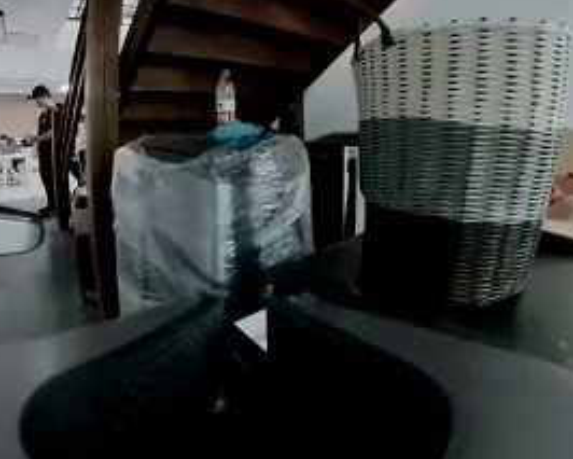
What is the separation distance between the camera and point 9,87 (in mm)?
3624

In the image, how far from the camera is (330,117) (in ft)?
7.25

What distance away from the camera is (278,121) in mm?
2505

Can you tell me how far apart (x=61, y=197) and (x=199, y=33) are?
2709 mm

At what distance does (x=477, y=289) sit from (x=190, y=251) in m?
0.72

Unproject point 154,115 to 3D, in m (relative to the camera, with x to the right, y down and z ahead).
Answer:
(-0.776, -0.649, 1.720)

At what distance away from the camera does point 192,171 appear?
86.0 cm

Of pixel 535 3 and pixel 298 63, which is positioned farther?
pixel 298 63

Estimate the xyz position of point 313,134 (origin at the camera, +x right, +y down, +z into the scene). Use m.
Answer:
(0.211, -0.699, 2.370)

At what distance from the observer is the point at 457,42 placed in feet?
1.21

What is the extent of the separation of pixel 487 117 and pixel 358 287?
344 millimetres

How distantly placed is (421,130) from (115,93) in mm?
1516

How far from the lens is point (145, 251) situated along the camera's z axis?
1034 mm

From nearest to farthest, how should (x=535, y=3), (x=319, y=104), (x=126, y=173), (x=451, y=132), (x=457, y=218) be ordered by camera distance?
(x=451, y=132) → (x=457, y=218) → (x=126, y=173) → (x=535, y=3) → (x=319, y=104)

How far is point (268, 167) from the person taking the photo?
3.154 ft

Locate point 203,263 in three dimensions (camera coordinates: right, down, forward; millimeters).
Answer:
(-238, 105, 945)

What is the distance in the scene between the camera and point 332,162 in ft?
5.04

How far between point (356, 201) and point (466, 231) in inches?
41.73

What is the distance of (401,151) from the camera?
507mm

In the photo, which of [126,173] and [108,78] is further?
[108,78]

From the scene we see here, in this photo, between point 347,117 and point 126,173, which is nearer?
point 126,173

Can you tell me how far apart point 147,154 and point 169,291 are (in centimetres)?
44.2

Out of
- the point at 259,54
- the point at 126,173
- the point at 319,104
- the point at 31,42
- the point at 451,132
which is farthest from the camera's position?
the point at 31,42
